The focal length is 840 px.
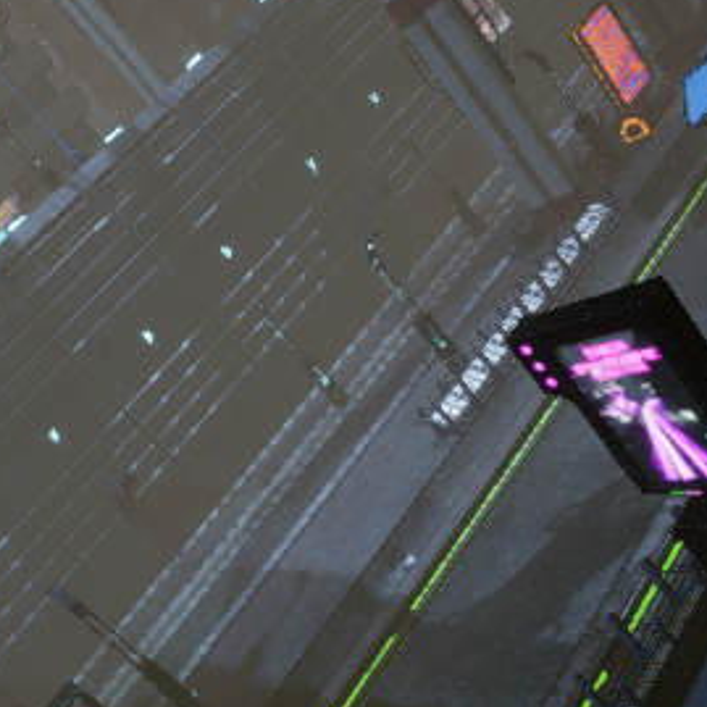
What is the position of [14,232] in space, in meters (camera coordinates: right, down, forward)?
(-14.13, -4.87, 34.98)

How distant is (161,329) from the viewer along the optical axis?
36.9 metres

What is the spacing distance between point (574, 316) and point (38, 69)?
44.3m

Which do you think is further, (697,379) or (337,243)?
(337,243)

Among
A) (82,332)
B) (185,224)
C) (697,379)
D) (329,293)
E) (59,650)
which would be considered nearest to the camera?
(697,379)

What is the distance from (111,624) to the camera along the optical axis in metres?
33.0

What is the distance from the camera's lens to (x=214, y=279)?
1525 inches

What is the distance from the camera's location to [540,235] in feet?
114

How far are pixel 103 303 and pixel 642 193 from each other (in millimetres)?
20951

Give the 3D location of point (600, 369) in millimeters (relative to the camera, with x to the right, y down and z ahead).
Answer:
(3256, 303, 11863)

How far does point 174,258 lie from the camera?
37.6 meters

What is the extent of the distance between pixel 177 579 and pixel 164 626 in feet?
10.6

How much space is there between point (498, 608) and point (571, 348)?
9.80m

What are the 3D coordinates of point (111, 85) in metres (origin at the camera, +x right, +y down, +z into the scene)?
(-18.92, -20.08, 67.83)

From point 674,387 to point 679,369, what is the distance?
1.51 feet

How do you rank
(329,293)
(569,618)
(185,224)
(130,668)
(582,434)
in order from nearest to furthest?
(569,618), (582,434), (130,668), (185,224), (329,293)

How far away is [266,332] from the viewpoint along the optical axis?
3948 centimetres

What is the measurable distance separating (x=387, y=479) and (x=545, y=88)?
33178mm

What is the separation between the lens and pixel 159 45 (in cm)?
5884

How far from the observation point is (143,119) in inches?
1538

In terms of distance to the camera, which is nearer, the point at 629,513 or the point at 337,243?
the point at 629,513

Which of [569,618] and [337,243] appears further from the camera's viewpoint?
[337,243]

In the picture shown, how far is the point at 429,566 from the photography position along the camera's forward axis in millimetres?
21759
